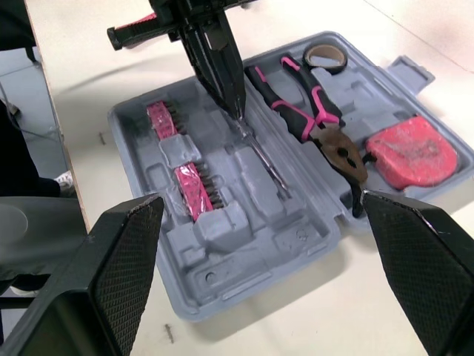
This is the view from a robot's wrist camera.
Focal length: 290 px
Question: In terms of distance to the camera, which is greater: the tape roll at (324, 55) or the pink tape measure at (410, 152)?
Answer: The tape roll is further away.

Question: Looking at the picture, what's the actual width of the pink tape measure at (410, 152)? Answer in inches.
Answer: 2.3 inches or so.

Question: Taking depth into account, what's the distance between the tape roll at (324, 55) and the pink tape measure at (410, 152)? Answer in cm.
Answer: Roughly 13.8 centimetres.

